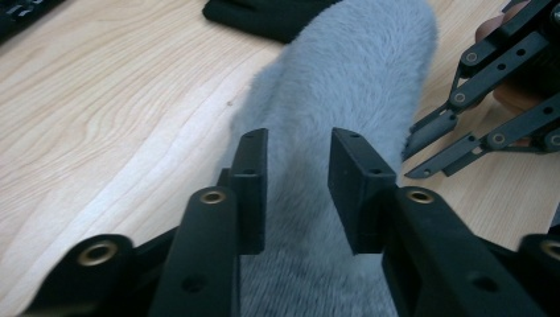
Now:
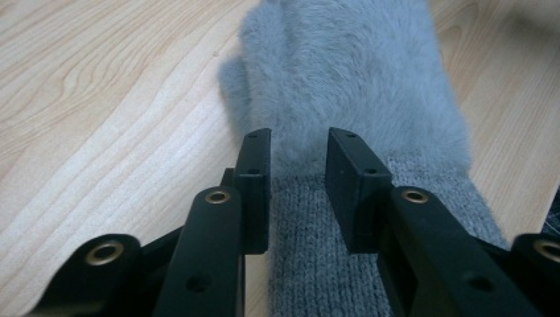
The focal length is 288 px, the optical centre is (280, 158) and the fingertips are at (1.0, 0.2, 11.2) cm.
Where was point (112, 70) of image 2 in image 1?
[132, 116]
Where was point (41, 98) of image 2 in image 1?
[65, 142]
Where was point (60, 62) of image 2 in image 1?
[83, 107]
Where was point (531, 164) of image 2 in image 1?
[519, 220]
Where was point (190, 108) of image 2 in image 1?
[205, 156]
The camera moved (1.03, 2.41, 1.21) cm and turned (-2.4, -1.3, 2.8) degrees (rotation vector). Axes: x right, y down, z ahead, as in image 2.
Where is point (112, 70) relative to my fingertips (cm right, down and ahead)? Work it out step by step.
Match in image 1: (132, 116)
Lens distortion: small
Without the rotation = (132, 116) rotated by (2.4, 1.3, -2.8) degrees = (137, 111)
Shift in y = 111 - 70 = 41 px
Pixels from centre = 111 - 158 = -47 px
Depth = (focal length * move down - pixels from centre * move ahead) / shift = (288 * 2.41 - (-47) * 1.21) / 41 = (694.08 - (-56.87)) / 41 = 750.95 / 41 = 18.3 cm
Right of the camera = (x - centre x) * depth / focal length = (112 - 280) * 18.3 / 288 = -10.7 cm
Down from the camera = (y - centre y) * depth / focal length = (70 - 158) * 18.3 / 288 = -5.6 cm
From the fingertips = (right, down, depth) - fingertips = (-10.7, -5.6, 18.3) - (1.0, 0.2, 11.2) = (-11.7, -5.8, 7.1) cm
Would the fingertips close on that exact spot? no
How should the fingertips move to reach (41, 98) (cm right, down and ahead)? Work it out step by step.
Match in image 1: (65, 142)
Lens distortion: small
Without the rotation = (65, 142) rotated by (2.4, 1.3, -2.8) degrees = (74, 140)
Shift in y = 140 - 98 = 42 px
Pixels from centre = 140 - 158 = -18 px
Depth = (focal length * move down - pixels from centre * move ahead) / shift = (288 * 2.41 - (-18) * 1.21) / 42 = (694.08 - (-21.78)) / 42 = 715.86 / 42 = 17.0 cm
Right of the camera: about -14.3 cm
Down from the camera: about -3.6 cm
From the fingertips = (right, down, depth) - fingertips = (-14.3, -3.6, 17.0) - (1.0, 0.2, 11.2) = (-15.3, -3.8, 5.8) cm
Would the fingertips close on that exact spot? no
